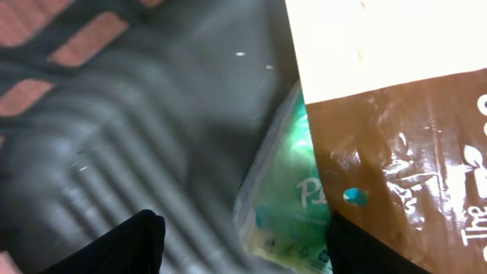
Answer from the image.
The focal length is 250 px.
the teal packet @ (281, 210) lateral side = right
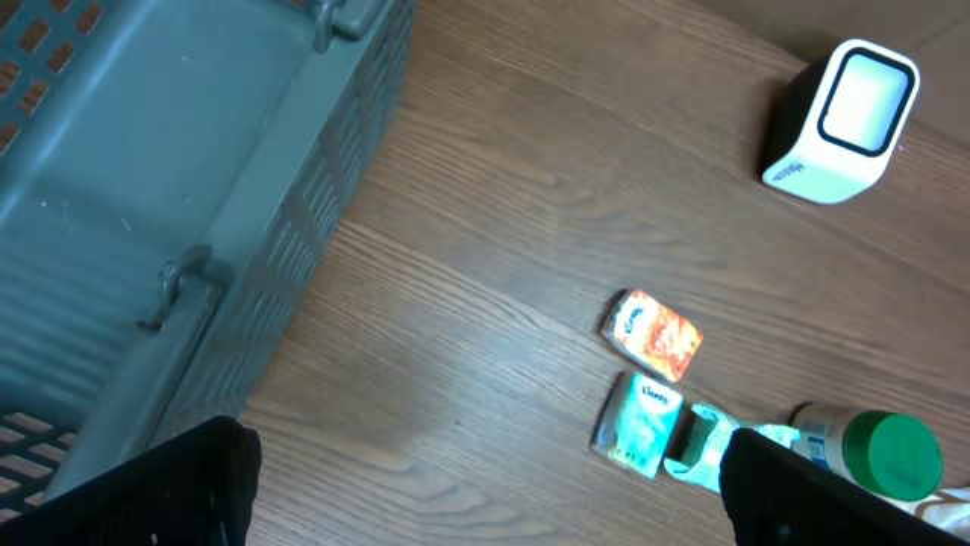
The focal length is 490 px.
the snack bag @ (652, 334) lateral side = right
